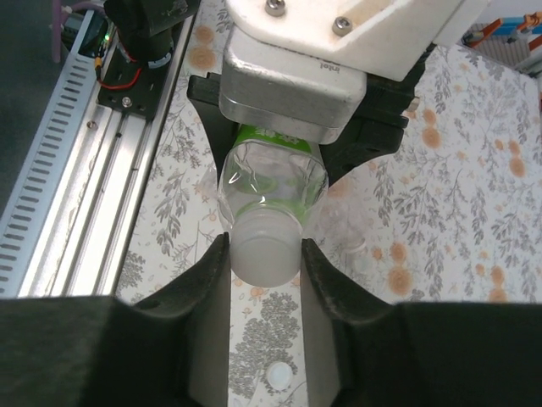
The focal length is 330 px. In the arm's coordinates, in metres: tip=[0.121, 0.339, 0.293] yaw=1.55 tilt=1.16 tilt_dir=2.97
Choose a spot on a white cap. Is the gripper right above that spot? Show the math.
White cap: pixel (266, 235)
Spot straight below the gripper: (268, 245)
Error right in the picture ≈ -0.007 m
Error up in the picture ≈ 0.001 m
Picture right, in the arm's axes = (cos(yaw), sin(yaw)) = (cos(1.55), sin(1.55)) = (0.021, 1.000)
Picture up, in the arm's axes = (-sin(yaw), cos(yaw)) = (-1.000, 0.021)
Move = error right * picture right + error up * picture up = -0.007 * (0.021, 1.000) + 0.001 * (-1.000, 0.021) = (-0.001, -0.007) m
Goal = tip + move = (0.121, 0.339) + (-0.001, -0.007) = (0.120, 0.332) m
Length of the move = sqrt((-0.001)^2 + (-0.007)^2) = 0.007 m
Lined up (within 0.02 m)? 0.007 < 0.02, so yes
